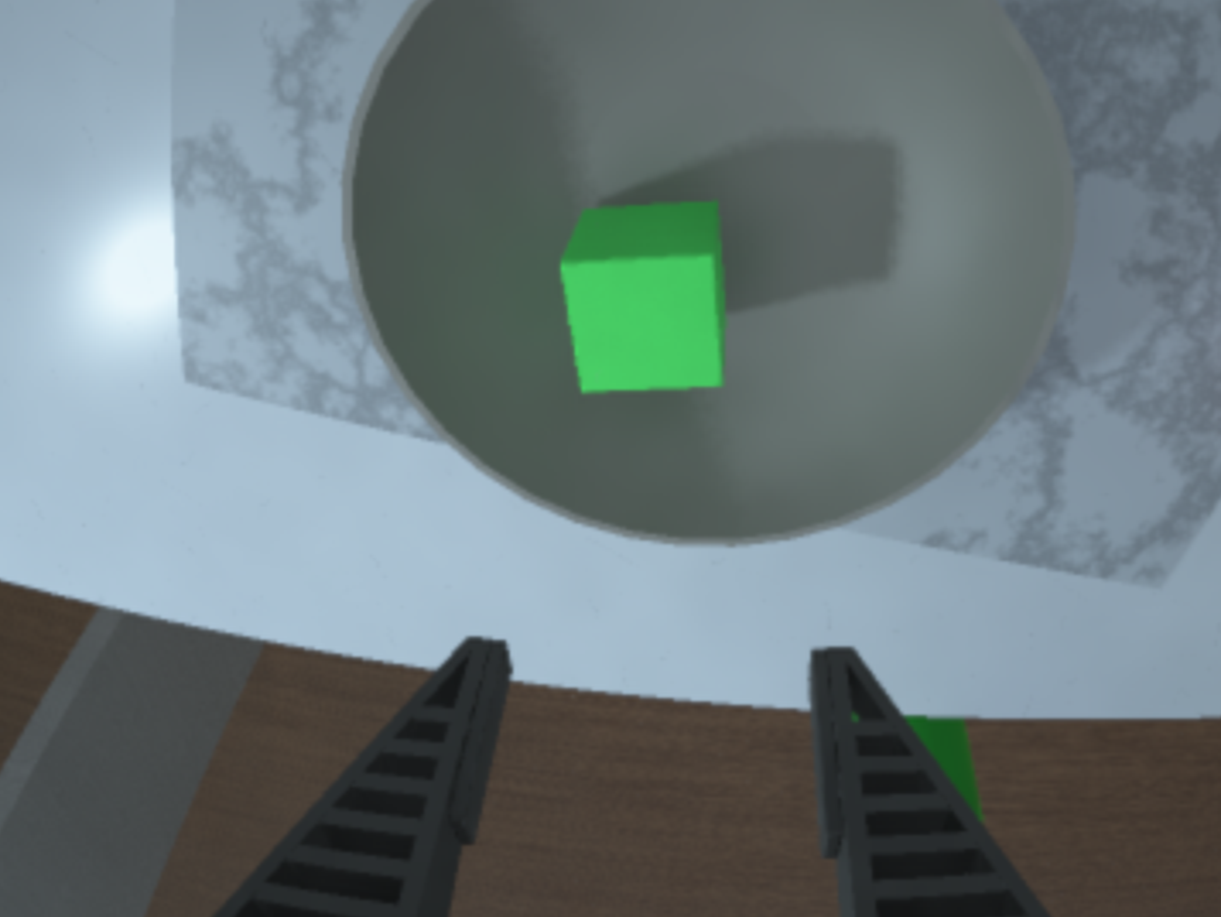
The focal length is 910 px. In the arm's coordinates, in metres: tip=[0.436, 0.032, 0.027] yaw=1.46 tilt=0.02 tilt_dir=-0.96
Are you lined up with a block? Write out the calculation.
Block: at (648, 295)
Spot straight below the gripper: (692, 331)
Gap right in the picture ~ -0.011 m
Gap up in the picture ~ 0.010 m
Picture right, in the arm's axes = (cos(yaw), sin(yaw)) = (cos(1.46), sin(1.46)) = (0.111, 0.994)
Picture up, in the arm's axes = (-sin(yaw), cos(yaw)) = (-0.994, 0.111)
Move = gap right * picture right + gap up * picture up = -0.011 * (0.111, 0.994) + 0.010 * (-0.994, 0.111) = (-0.011, -0.010) m
Target = tip + move = (0.436, 0.032) + (-0.011, -0.010) = (0.425, 0.022) m
Length of the move = sqrt((-0.011)**2 + (-0.010)**2) = 0.015 m
Lined up (within 0.02 m)? 0.015 < 0.02, so yes
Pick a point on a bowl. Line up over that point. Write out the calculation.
Bowl: at (743, 104)
Spot straight below the gripper: (692, 331)
Gap right in the picture ~ 0.012 m
Gap up in the picture ~ 0.049 m
Picture right, in the arm's axes = (cos(yaw), sin(yaw)) = (cos(1.46), sin(1.46)) = (0.111, 0.994)
Picture up, in the arm's axes = (-sin(yaw), cos(yaw)) = (-0.994, 0.111)
Move = gap right * picture right + gap up * picture up = 0.012 * (0.111, 0.994) + 0.049 * (-0.994, 0.111) = (-0.047, 0.017) m
Target = tip + move = (0.436, 0.032) + (-0.047, 0.017) = (0.389, 0.049) m
Length of the move = sqrt((-0.047)**2 + 0.017**2) = 0.050 m
Lined up already (within 0.02 m)? 0.050 >= 0.02, so no
